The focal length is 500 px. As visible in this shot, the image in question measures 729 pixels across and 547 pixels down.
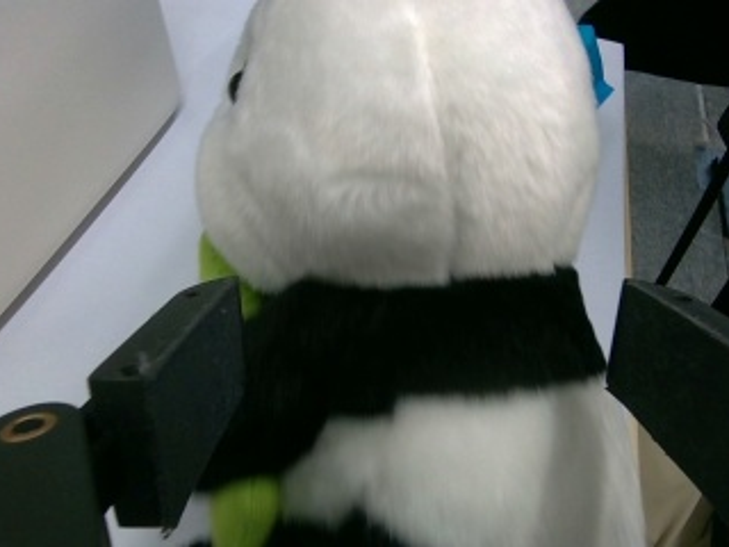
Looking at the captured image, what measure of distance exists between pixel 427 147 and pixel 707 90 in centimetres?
187.9

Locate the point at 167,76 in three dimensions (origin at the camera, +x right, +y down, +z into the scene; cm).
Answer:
(-12.5, -12.5, 31.9)

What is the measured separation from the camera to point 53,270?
273 millimetres

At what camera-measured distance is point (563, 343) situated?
0.130 metres

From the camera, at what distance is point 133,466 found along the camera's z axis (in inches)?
2.62

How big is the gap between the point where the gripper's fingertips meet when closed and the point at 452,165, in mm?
38

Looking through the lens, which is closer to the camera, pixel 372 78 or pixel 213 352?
pixel 213 352

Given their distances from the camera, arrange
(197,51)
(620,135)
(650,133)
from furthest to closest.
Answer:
1. (650,133)
2. (197,51)
3. (620,135)

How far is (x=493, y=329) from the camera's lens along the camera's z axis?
5.07 inches

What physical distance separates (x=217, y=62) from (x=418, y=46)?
0.993 feet

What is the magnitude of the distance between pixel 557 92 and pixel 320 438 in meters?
0.111

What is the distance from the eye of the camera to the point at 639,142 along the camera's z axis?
1.392 m

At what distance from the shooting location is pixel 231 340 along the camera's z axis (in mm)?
94

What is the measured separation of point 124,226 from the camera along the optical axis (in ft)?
0.954

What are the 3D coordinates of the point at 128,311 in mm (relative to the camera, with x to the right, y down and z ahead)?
(-122, 19, 260)

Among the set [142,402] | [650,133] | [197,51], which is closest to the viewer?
[142,402]

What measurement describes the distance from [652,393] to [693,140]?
1.652m

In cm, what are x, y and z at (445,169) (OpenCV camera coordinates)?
(2.1, -2.6, 12.5)

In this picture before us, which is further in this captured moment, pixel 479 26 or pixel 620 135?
pixel 620 135

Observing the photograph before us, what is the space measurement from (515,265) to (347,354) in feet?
0.169

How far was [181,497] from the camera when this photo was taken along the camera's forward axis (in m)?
0.073

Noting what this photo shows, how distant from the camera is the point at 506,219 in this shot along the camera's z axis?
5.10 inches

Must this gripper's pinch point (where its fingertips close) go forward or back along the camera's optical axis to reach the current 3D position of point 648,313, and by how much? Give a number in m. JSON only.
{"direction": "back", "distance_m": 0.026}

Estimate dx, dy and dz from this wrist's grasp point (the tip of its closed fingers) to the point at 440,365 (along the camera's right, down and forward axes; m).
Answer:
(0.005, 0.016, 0.013)

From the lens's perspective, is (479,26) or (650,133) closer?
(479,26)

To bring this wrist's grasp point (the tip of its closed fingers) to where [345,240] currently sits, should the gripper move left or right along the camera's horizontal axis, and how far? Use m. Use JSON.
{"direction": "left", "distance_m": 0.019}

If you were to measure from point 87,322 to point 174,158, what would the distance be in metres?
0.121
